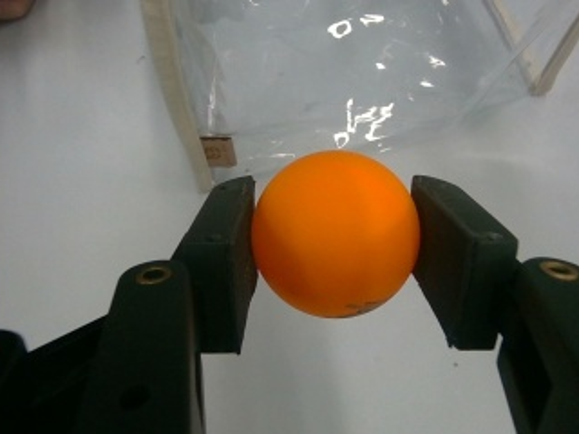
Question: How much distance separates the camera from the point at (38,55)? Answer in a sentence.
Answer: The depth at the point at (38,55) is 31.9 cm.

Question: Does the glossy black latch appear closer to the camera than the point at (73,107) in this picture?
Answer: I can't see the glossy black latch here.

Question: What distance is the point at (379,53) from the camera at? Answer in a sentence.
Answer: The depth at the point at (379,53) is 28.4 cm.

